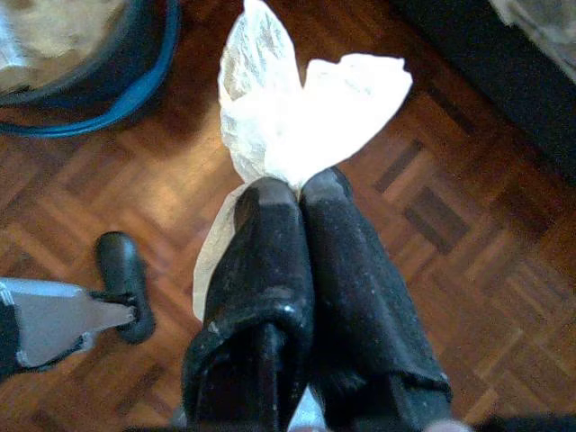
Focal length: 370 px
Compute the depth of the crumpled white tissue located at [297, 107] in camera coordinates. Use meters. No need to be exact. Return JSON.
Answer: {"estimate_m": 0.09}
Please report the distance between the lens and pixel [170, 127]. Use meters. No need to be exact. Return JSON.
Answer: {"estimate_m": 0.62}
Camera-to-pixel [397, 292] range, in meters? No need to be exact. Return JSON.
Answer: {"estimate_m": 0.06}
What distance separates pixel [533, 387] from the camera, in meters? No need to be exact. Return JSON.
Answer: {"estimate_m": 0.79}
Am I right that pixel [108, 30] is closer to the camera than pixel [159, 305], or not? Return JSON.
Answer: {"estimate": true}
